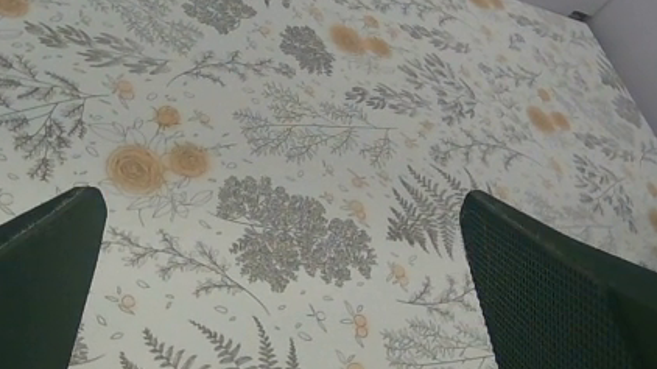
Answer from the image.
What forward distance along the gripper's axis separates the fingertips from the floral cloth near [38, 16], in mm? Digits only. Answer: 270
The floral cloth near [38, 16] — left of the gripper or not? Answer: Yep.
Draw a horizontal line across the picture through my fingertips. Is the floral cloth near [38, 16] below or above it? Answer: Above.
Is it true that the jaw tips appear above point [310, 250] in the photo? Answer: Yep.
